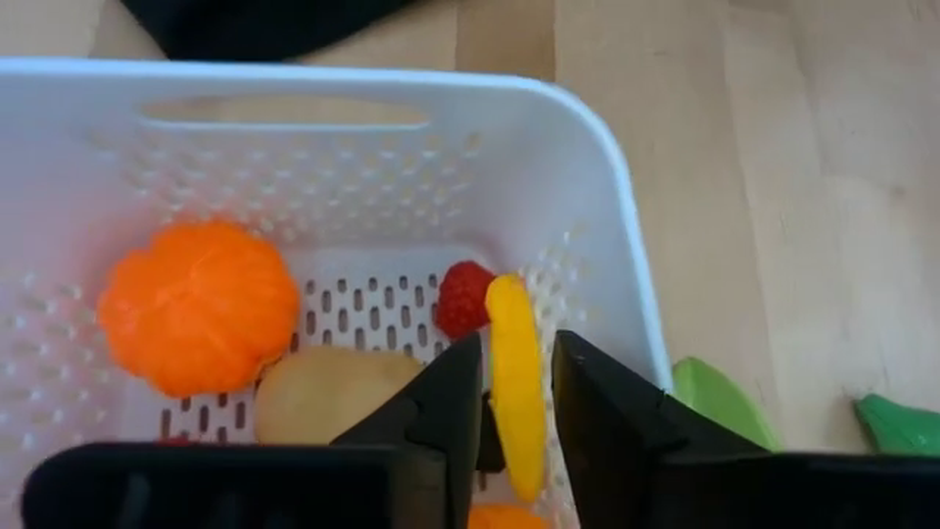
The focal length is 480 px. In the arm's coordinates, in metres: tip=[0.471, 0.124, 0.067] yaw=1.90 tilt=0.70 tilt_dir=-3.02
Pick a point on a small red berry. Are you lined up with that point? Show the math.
Small red berry: pixel (463, 299)
Where the gripper would land, going straight down: (493, 368)
Offset right in the picture ≈ -0.006 m
Offset up in the picture ≈ 0.024 m
Picture right, in the arm's axes = (cos(yaw), sin(yaw)) = (cos(1.90), sin(1.90)) = (-0.323, 0.946)
Picture up, in the arm's axes = (-sin(yaw), cos(yaw)) = (-0.946, -0.323)
Move = offset right × picture right + offset up × picture up = -0.006 × (-0.323, 0.946) + 0.024 × (-0.946, -0.323) = (-0.021, -0.013) m
Target = tip + move = (0.471, 0.124) + (-0.021, -0.013) = (0.450, 0.111) m
Length of the move = √((-0.021)² + (-0.013)²) = 0.025 m
Lined up (within 0.02 m)? 0.025 ≥ 0.02, so no
